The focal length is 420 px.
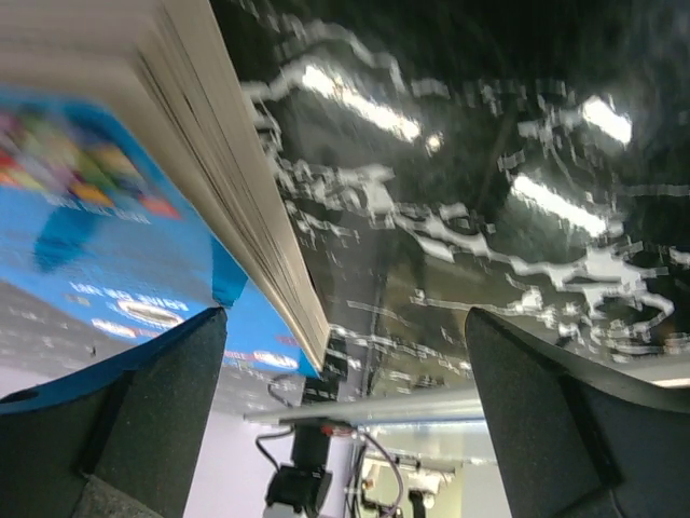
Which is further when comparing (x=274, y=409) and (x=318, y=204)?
(x=274, y=409)

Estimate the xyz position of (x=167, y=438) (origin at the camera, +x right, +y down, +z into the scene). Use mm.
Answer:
(-45, 43, 103)

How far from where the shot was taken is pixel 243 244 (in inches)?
4.39

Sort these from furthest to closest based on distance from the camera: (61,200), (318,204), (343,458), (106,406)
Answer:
(343,458), (318,204), (61,200), (106,406)

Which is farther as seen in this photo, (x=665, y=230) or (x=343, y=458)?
(x=343, y=458)

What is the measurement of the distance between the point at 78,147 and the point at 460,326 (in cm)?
17.2

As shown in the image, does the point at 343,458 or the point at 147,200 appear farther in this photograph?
the point at 343,458

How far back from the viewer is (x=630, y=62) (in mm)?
74

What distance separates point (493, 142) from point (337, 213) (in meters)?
0.05

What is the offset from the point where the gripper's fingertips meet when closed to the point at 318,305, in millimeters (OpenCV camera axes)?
(-13, 1, 54)

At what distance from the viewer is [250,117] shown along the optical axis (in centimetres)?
10.0

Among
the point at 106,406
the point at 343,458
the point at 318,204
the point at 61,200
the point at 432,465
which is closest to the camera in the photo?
the point at 106,406

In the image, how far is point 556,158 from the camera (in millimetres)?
97

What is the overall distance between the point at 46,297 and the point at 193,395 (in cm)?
11.3

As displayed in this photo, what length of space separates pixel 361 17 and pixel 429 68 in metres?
0.02

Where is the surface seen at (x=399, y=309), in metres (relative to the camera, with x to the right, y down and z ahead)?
(0.023, 0.021, 0.196)

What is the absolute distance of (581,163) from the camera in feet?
0.32

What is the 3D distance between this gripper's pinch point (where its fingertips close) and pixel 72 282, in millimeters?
104

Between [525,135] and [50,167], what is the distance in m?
0.10

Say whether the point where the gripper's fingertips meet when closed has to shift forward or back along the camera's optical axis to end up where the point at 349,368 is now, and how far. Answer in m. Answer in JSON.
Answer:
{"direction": "forward", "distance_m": 0.172}

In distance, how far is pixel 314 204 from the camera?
0.13 m

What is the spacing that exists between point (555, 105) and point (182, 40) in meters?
0.07

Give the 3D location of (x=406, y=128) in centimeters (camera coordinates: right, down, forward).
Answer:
(1.3, -3.1, 9.6)

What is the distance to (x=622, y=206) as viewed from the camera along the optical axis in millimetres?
108

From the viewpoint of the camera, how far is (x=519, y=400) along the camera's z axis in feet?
0.34

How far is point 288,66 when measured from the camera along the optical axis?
8.6cm

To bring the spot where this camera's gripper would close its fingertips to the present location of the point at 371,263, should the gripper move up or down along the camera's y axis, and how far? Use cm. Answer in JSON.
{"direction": "up", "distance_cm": 1.9}
